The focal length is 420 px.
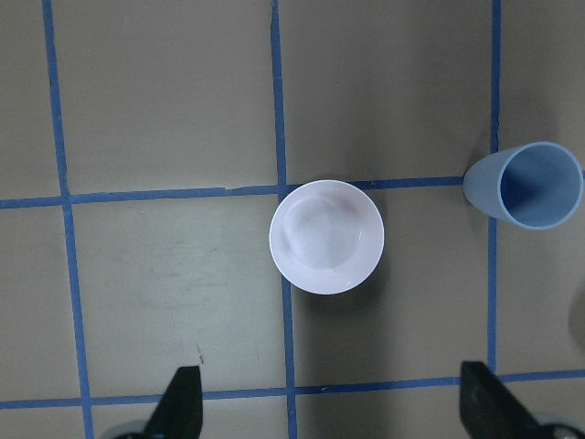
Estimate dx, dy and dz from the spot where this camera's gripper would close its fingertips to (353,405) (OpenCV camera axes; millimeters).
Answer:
(57, 161, 342)

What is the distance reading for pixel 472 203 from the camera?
1.549 ft

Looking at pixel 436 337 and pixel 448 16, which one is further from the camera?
pixel 436 337

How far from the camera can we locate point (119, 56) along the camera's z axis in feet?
1.487

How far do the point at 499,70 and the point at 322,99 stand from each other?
19.8 cm

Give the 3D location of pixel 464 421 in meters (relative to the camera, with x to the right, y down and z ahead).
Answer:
(0.057, 0.067, 0.142)

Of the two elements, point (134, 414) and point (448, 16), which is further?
point (134, 414)

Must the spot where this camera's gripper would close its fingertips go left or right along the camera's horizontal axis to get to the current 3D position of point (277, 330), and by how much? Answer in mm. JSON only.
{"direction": "left", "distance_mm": 33}

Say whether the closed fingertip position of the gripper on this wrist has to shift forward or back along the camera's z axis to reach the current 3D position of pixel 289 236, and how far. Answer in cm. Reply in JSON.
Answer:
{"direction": "forward", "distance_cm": 31.7}

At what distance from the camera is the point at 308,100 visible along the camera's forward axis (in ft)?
1.521

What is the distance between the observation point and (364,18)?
1.494ft

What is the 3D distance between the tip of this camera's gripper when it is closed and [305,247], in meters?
0.320

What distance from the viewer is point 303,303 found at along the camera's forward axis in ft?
1.602

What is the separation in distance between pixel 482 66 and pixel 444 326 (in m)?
0.296

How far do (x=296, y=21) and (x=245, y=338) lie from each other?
35.7 centimetres

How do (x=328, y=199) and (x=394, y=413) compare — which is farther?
(x=394, y=413)

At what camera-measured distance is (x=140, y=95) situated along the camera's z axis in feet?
1.504

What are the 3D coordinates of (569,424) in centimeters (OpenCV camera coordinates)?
(33.2, 24.6, 51.0)

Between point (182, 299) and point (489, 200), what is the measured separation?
0.341 meters

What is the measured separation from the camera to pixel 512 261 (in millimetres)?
489

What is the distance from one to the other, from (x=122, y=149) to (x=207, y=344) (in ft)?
0.784

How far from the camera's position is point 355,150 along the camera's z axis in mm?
471

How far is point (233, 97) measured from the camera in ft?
1.513

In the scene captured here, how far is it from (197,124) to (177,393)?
38.0 centimetres

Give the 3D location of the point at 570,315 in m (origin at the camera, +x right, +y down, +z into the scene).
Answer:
(0.325, 0.112, 0.498)
